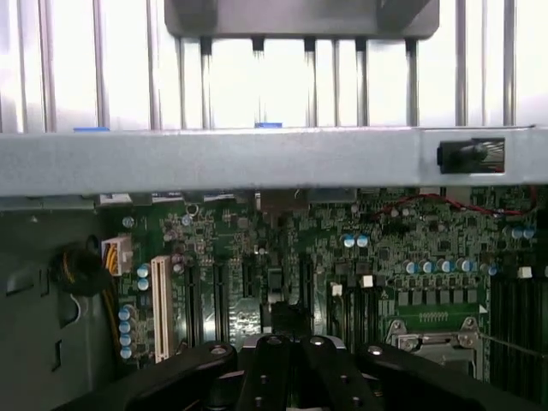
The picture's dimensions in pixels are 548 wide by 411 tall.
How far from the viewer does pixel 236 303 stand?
0.243 meters

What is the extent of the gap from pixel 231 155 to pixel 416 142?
0.167ft

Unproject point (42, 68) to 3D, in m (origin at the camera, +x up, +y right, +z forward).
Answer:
(0.105, -0.173, 0.249)

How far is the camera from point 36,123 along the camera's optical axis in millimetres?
250

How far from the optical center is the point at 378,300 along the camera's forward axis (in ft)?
0.808

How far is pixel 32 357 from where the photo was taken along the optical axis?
16.2 centimetres

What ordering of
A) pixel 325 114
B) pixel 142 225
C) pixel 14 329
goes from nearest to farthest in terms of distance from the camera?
pixel 14 329 < pixel 142 225 < pixel 325 114

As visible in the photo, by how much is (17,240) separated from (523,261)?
0.317 m

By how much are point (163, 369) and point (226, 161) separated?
0.058 metres

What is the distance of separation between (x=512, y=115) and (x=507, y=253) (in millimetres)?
110

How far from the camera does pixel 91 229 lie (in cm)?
21.9

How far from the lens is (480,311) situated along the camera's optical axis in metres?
0.251

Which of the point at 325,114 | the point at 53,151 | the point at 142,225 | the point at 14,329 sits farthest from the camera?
the point at 325,114

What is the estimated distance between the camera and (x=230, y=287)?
0.243 m

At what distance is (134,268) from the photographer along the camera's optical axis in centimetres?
23.8

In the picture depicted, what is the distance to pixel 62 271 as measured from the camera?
177 millimetres

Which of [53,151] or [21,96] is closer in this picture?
[53,151]

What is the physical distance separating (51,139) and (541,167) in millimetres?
135

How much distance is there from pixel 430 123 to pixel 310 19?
0.402 feet

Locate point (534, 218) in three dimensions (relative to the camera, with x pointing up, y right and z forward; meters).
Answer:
(-0.007, 0.196, 0.250)

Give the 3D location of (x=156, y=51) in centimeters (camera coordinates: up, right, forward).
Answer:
(11.9, -8.9, 25.3)

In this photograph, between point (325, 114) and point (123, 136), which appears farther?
point (325, 114)
